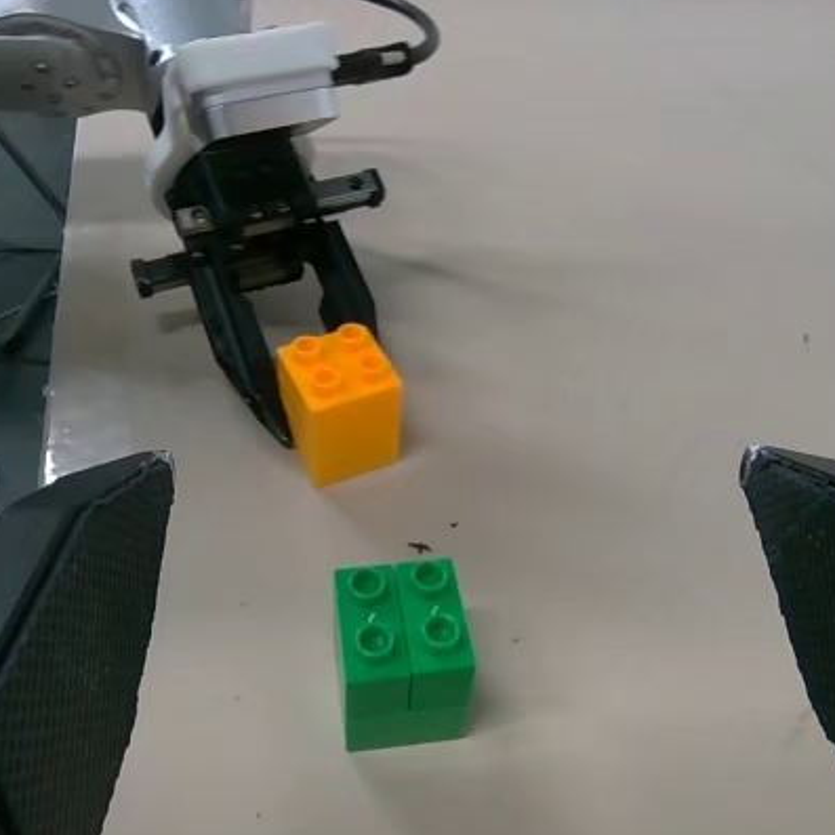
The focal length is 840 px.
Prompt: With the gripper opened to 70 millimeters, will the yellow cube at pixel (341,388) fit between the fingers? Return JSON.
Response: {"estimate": true}

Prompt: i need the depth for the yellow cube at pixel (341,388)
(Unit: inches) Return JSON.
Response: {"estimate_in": 9.5}

